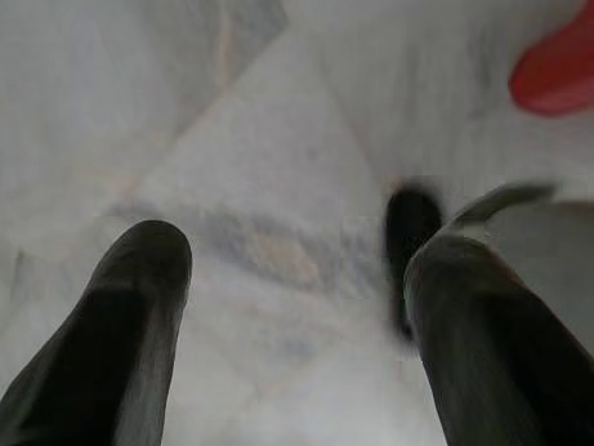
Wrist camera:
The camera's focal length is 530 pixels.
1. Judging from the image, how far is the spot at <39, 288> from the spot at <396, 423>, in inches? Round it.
21 inches
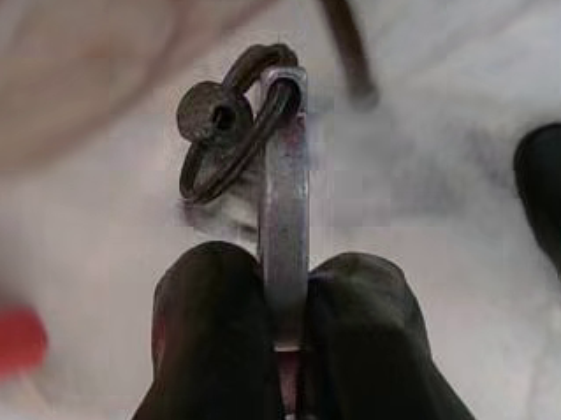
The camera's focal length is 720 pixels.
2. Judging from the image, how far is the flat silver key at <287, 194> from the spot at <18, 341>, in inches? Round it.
25 inches
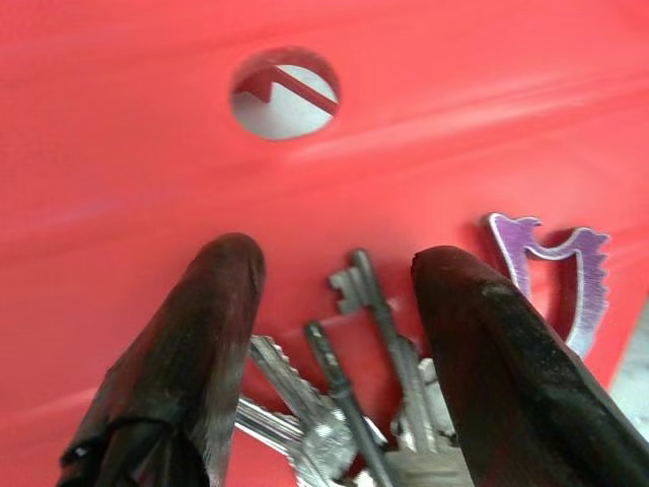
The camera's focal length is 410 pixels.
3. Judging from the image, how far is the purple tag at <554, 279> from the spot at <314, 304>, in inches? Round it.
3 inches
